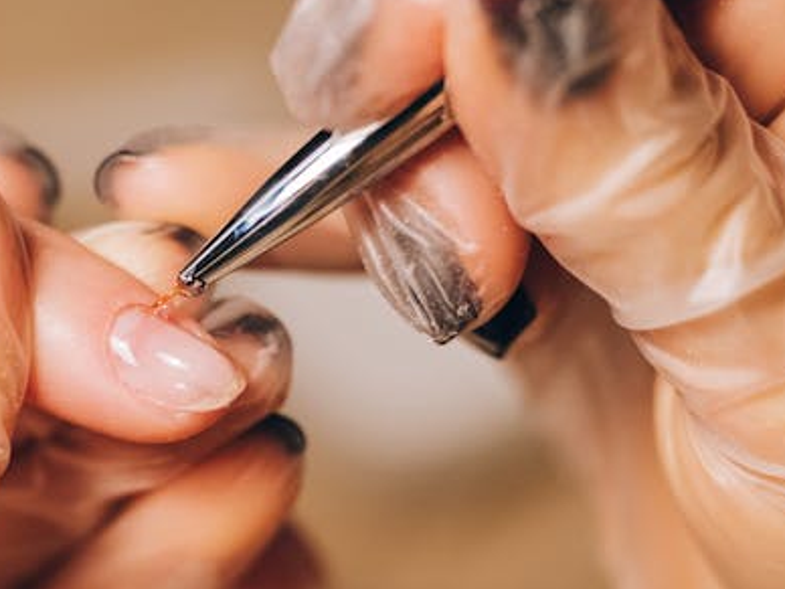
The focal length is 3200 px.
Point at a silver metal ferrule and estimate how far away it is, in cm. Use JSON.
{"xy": [318, 185], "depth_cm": 31.8}
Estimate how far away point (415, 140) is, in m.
0.317
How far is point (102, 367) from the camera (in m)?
0.317
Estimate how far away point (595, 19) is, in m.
0.295
